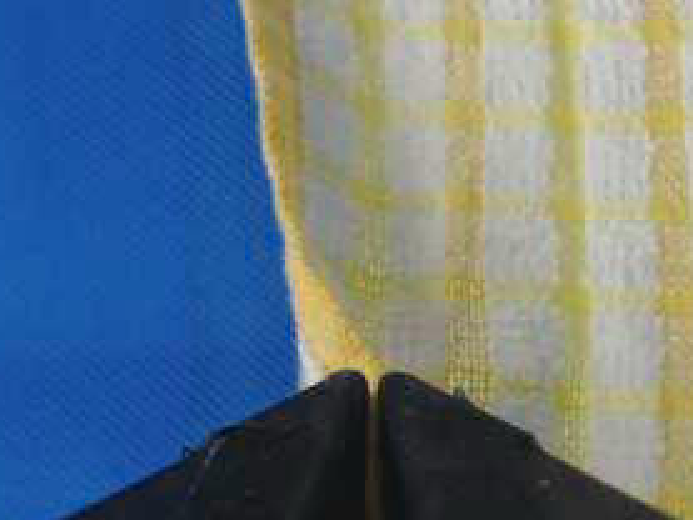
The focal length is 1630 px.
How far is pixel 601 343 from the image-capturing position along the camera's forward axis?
198 millimetres

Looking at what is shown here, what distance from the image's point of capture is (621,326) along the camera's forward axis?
7.80 inches

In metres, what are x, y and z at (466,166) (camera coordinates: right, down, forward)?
(0.015, -0.012, 0.208)

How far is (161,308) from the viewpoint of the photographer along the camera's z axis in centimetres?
22.5

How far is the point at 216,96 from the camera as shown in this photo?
0.755 feet

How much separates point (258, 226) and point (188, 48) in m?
0.028

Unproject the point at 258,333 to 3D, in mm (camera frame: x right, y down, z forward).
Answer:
(-12, 10, 221)

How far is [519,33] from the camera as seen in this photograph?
0.696 ft

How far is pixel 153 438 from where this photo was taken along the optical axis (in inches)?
8.71

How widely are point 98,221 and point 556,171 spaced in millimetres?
66

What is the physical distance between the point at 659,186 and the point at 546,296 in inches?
0.78

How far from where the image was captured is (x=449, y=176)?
207 millimetres

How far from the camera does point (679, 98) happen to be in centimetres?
20.5

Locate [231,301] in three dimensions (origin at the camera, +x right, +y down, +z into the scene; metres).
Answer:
(-0.016, 0.006, 0.223)

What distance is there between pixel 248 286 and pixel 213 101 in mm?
27

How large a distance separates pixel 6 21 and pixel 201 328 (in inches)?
2.20

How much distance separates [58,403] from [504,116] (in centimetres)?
7.3

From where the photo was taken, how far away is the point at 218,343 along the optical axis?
0.728 ft
